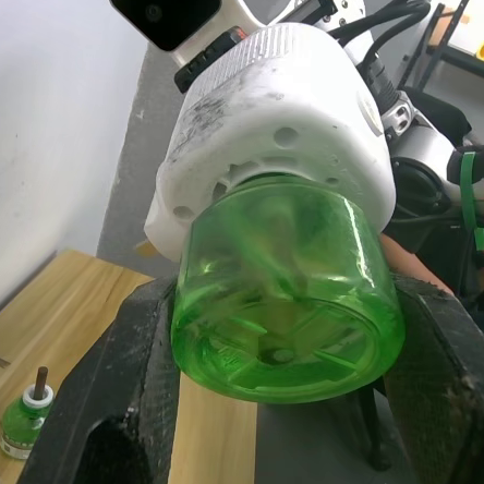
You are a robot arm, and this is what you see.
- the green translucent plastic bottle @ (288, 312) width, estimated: 4 centimeters.
